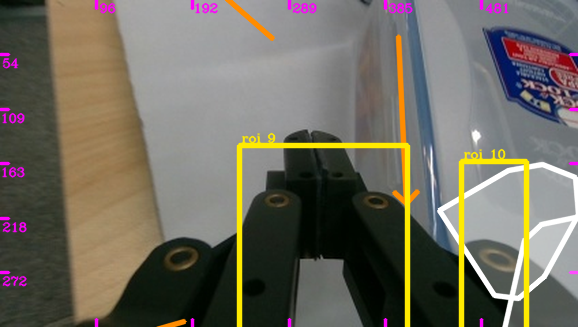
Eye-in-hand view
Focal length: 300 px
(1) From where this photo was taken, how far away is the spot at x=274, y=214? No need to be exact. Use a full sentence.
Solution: The camera is separated from the spot at x=274, y=214 by 7cm.
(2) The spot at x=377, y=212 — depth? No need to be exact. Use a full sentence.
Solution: From where the picture was taken, the spot at x=377, y=212 is about 7cm away.
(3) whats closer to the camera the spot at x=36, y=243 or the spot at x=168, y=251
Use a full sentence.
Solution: Weighing the spot at x=36, y=243 against the spot at x=168, y=251 for camera distance, the nearer is the spot at x=168, y=251.
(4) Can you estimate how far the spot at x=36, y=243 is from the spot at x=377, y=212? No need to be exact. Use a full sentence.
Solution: Measured in 3D, the distance from the spot at x=377, y=212 to the spot at x=36, y=243 is 92cm.
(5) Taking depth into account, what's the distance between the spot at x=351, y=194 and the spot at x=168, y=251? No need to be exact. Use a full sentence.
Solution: Measured point to point, the spot at x=351, y=194 and the spot at x=168, y=251 are 5cm apart.
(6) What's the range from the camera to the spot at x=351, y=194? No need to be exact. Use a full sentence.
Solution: The camera sees the spot at x=351, y=194 at a depth of 9cm.
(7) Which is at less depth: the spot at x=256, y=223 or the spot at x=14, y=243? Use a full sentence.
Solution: In this photo, of the spot at x=256, y=223 and the spot at x=14, y=243, the one closer to the camera is the spot at x=256, y=223.
